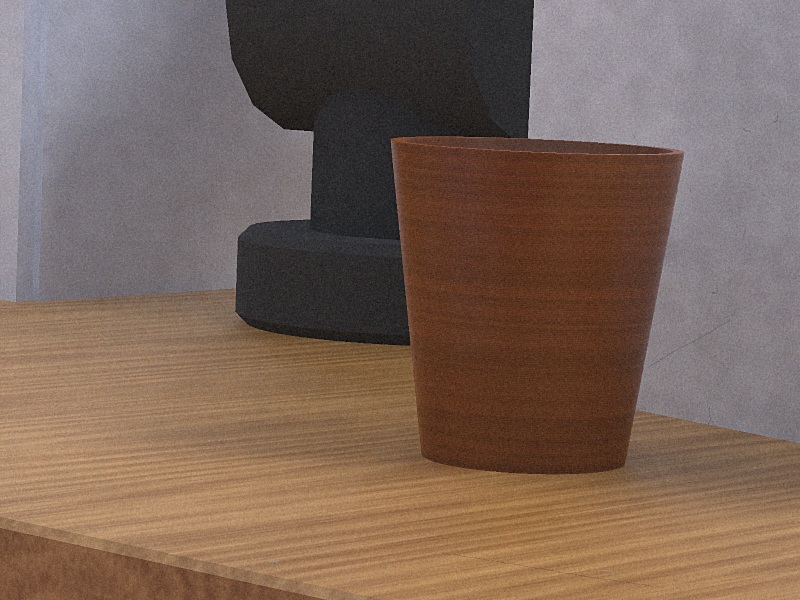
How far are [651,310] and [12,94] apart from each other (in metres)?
0.427

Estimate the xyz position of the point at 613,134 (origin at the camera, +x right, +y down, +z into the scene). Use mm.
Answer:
(65, -50, 956)

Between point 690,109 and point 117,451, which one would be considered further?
point 690,109

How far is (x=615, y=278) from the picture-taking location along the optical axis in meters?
0.808

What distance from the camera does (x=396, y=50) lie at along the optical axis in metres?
1.099

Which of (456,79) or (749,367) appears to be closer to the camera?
(749,367)

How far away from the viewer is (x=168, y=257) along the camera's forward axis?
4.097 feet

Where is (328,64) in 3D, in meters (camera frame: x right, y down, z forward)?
(-0.025, -0.083, 1.118)

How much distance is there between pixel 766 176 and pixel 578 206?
11.9cm

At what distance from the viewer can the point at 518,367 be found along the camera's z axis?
80.7 centimetres

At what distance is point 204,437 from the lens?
855 mm

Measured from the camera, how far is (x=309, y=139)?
130.7 centimetres

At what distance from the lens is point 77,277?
3.974 ft

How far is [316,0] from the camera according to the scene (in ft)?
3.652

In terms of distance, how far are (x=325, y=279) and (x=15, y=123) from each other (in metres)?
0.159

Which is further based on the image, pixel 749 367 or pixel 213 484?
pixel 749 367

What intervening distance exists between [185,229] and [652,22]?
14.08 inches

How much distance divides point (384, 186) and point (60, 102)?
150 mm

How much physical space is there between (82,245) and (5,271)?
0.111ft

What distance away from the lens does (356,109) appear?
44.08 inches

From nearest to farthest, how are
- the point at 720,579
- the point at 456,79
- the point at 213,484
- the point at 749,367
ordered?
the point at 720,579 → the point at 213,484 → the point at 749,367 → the point at 456,79

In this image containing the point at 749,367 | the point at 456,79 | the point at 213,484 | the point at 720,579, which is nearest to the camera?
the point at 720,579

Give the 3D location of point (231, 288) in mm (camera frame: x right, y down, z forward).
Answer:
(-68, -5, 1279)
